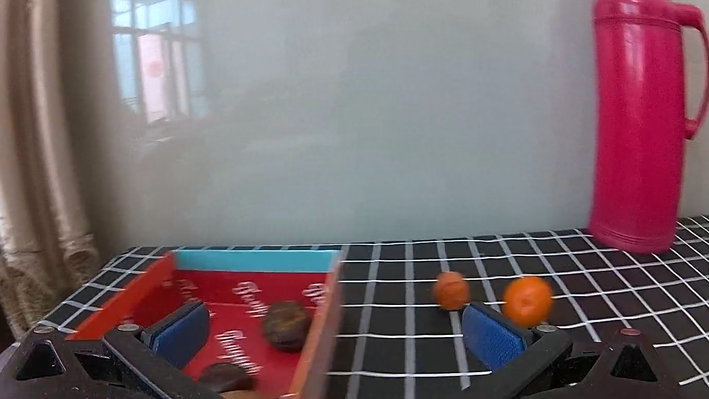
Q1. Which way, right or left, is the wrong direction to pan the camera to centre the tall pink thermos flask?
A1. Left.

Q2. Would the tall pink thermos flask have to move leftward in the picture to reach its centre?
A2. Yes.

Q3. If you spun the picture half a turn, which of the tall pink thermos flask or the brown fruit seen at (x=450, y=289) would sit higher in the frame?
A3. The brown fruit.

